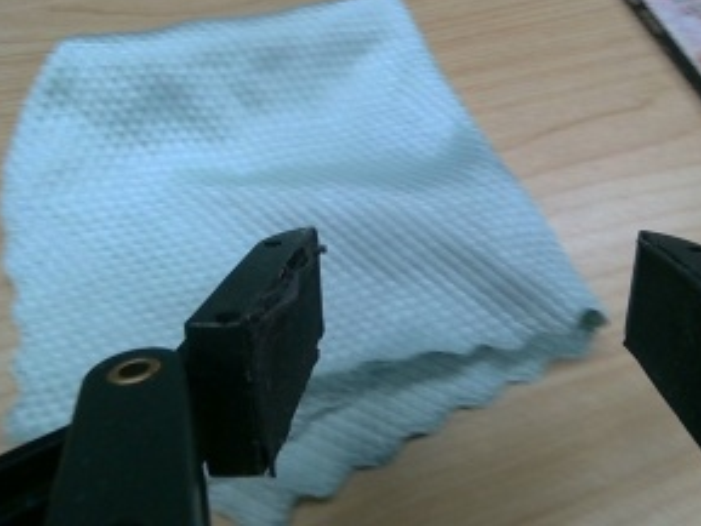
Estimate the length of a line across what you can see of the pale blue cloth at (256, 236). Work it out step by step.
Real span ≈ 13.9 cm
Edge pixels: (15, 373), (469, 116)
Span in pixels = √((469 − 15)² + (373 − 116)²) = 522 px
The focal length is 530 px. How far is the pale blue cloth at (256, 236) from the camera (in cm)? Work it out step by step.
Depth = focal length × real span ÷ span in pixels = 530 × 13.9 ÷ 522 = 14.1 cm
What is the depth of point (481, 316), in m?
0.132
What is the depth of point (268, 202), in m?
0.145
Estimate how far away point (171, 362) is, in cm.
6.4
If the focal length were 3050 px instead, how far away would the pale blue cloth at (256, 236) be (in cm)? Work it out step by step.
Depth = focal length × real span ÷ span in pixels = 3050 × 13.9 ÷ 522 = 81.2 cm
